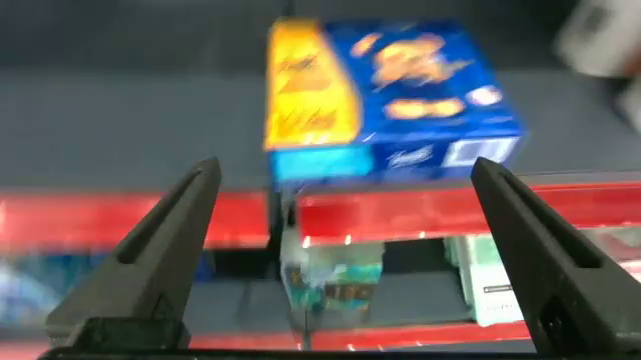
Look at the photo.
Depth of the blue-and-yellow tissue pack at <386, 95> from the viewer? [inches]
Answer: 8.4 inches.
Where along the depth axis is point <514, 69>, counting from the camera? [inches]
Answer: 12.7 inches.
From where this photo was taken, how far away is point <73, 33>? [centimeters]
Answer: 34.8 centimeters.
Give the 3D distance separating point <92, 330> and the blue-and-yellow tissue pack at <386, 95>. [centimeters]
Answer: 19.3 centimeters.
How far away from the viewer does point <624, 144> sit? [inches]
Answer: 10.3 inches.
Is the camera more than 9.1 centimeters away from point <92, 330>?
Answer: No.
